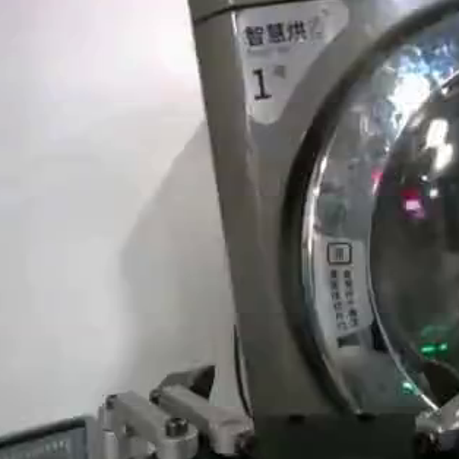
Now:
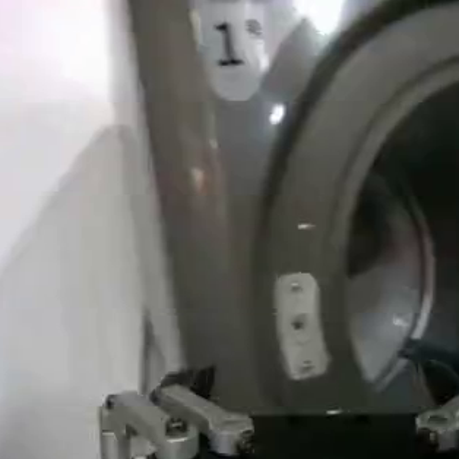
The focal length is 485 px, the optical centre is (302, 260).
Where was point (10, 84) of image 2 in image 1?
[133, 89]
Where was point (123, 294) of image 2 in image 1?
[220, 262]
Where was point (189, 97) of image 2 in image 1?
[235, 123]
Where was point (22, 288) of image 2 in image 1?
[143, 255]
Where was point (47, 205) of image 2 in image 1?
[161, 188]
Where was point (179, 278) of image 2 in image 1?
[230, 249]
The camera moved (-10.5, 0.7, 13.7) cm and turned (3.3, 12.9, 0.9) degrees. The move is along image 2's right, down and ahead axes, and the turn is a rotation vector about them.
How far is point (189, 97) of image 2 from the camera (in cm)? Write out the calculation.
Match in image 1: (235, 123)
Lens distortion: small
Without the rotation = (235, 123) rotated by (-3.3, -12.9, -0.9) degrees = (118, 148)
Shift in x = 118 - 189 = -71 px
Pixels from centre = 118 - 302 = -184 px
Depth = (focal length * move right - pixels from centre * move ahead) / shift = (485 * (-10.5) - (-184) * 13.7) / (-71) = (-5092.5 - (-2520.8)) / (-71) = -2571.7 / (-71) = 36.2 cm
